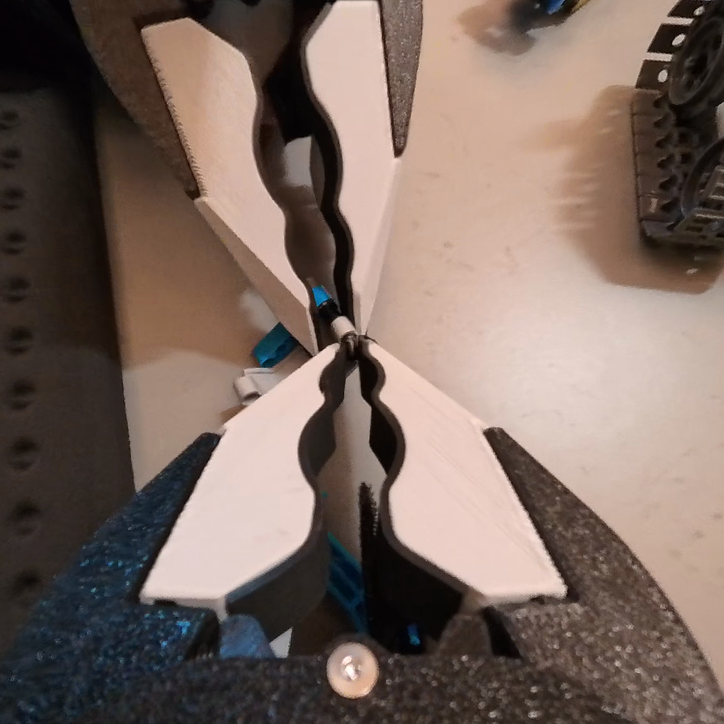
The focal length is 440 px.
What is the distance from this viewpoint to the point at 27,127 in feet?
0.639

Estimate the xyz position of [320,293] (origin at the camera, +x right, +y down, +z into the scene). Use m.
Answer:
(-0.015, -0.024, 0.162)

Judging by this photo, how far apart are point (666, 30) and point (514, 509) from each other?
0.811 feet

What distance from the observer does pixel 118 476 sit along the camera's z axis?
0.151m

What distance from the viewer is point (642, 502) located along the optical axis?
0.514ft

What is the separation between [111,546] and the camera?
68mm

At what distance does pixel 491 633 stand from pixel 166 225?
203mm

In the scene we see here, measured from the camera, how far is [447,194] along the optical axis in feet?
0.680

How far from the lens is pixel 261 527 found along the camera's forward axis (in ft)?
0.235

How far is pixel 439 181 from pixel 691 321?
0.405ft

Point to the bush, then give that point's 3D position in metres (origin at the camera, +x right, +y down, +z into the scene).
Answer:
[341, 323], at (-0.007, -0.013, 0.154)

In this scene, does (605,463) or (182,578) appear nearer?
(182,578)

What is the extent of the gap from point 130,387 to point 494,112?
0.698ft

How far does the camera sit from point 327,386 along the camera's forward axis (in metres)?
0.113

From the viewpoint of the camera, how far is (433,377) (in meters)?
0.174

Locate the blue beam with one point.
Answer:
[320,295]

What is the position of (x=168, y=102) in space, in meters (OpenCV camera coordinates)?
(-0.052, -0.069, 0.122)
